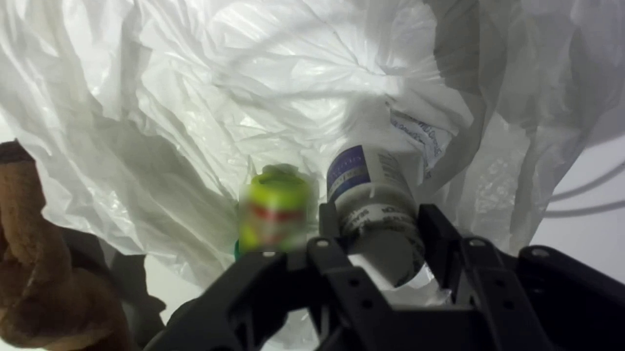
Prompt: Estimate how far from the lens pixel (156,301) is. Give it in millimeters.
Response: 307 millimeters

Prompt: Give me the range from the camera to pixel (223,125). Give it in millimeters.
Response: 226 millimeters

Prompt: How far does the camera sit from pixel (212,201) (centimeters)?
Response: 25.1 centimeters

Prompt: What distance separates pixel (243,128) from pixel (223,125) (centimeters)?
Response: 1.3 centimeters

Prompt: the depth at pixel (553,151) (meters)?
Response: 0.168 meters

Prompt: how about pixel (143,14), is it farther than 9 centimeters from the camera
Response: yes

